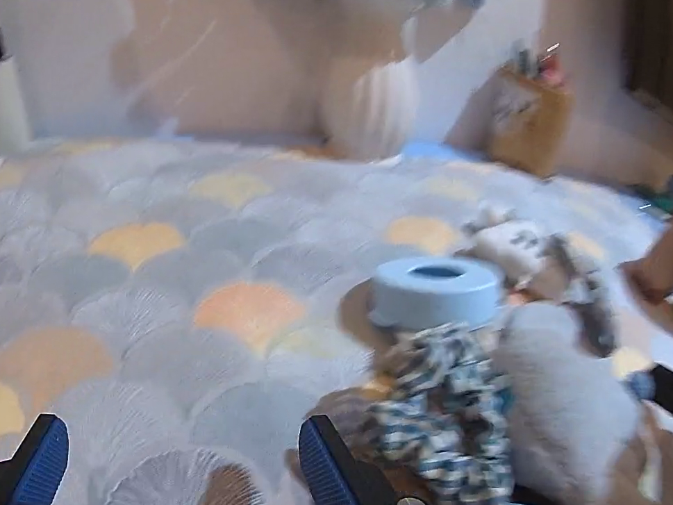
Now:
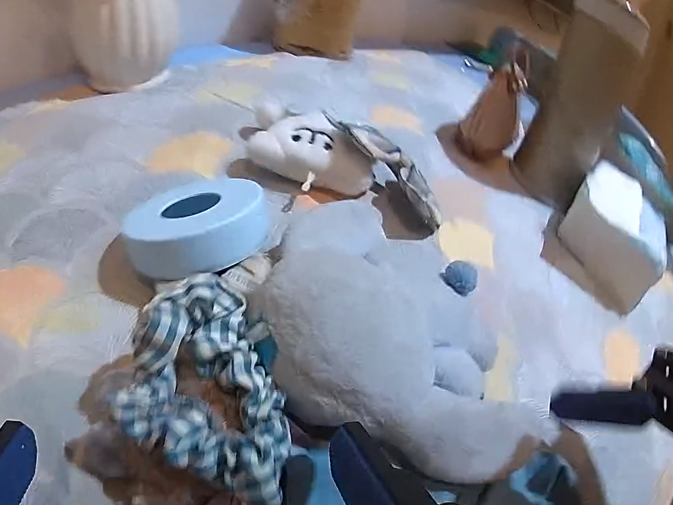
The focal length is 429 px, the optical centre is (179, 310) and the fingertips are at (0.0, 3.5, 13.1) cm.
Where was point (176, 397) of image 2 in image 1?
[432, 418]
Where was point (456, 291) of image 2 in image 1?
[634, 396]
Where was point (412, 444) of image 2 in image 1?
out of view
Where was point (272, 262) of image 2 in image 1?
[500, 337]
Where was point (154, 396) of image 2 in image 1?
[413, 413]
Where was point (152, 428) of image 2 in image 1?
[407, 439]
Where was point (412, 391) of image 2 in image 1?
[602, 464]
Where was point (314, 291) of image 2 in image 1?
[551, 355]
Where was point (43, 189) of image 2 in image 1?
[289, 225]
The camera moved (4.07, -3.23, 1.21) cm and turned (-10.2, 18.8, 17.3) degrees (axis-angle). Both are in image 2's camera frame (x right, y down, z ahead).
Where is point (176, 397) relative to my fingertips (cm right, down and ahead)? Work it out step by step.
In image 1: (432, 418)
Lens distortion: significant, but it mostly cancels in the depth
With the camera's turn undone = (432, 418) rotated by (10.2, -18.8, -17.3) degrees = (274, 282)
Shift in y = 282 - 397 = -115 px
Pixels from centre = 282 - 310 = -28 px
Depth = (focal length * move down - pixels from centre * move ahead) / shift = (429 * (-3.23) - (-28) * 1.21) / (-115) = (-1385.67 - (-33.88)) / (-115) = -1351.79 / (-115) = 11.8 cm
Right of the camera = (x - centre x) * depth / focal length = (176 - 179) * 11.8 / 429 = -0.1 cm
Down from the camera = (y - centre y) * depth / focal length = (397 - 310) * 11.8 / 429 = 2.4 cm
From the fingertips = (right, down, depth) - fingertips = (-0.1, 2.4, 11.8) - (0.0, 3.5, 13.1) = (-0.1, -1.1, -1.3) cm
Between the fingers? maybe
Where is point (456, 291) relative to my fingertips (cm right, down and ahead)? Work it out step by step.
In image 1: (634, 396)
Lens distortion: too large to triangulate
Estimated depth ~ 14.8 cm
Right of the camera ~ 11.3 cm
Down from the camera ~ -0.8 cm
From the fingertips = (right, down, depth) - fingertips = (11.3, -0.8, 14.8) - (0.0, 3.5, 13.1) = (11.3, -4.3, 1.7) cm
Between the fingers? no
